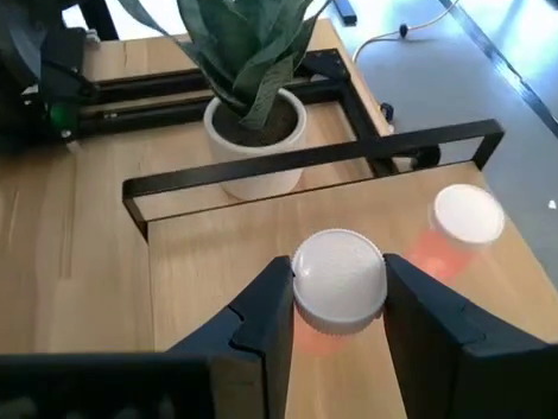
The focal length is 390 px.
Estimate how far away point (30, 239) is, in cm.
35.6
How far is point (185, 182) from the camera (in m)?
0.183
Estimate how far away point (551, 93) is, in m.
1.877
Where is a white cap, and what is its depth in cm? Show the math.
Location: (337, 262)
Opposite edges: (337, 229), (342, 333)
Apparent size = sqrt((342 - 337)**2 + (333 - 229)**2) = 104 px
Real size ~ 2.8 cm
Distance from the camera = focal length * real size / apparent size = 390 * 2.8 / 104 = 10.5 cm
